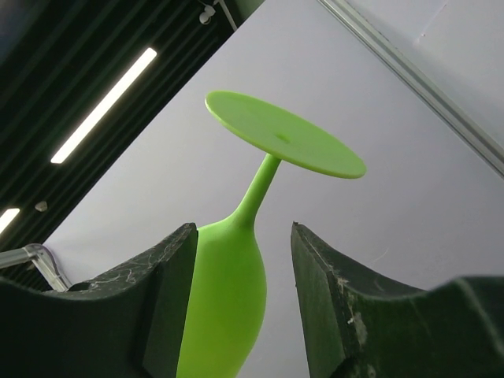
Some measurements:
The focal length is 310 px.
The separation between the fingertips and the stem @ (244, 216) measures 0.3 in.
